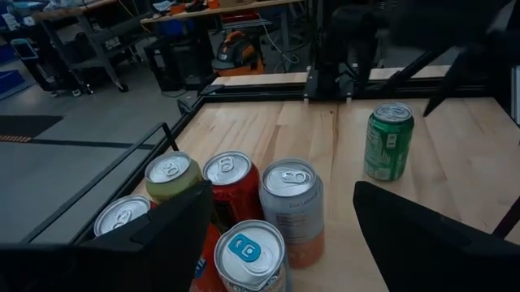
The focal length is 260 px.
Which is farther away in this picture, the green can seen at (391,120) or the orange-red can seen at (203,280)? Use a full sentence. In this photo, of the green can seen at (391,120) and the orange-red can seen at (203,280), the more distant one is the green can.
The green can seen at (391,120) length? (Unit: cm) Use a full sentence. Judging from the image, the green can seen at (391,120) is about 12.7 cm long.
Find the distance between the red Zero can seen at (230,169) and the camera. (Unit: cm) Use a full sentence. The camera depth at the red Zero can seen at (230,169) is 28.5 cm.
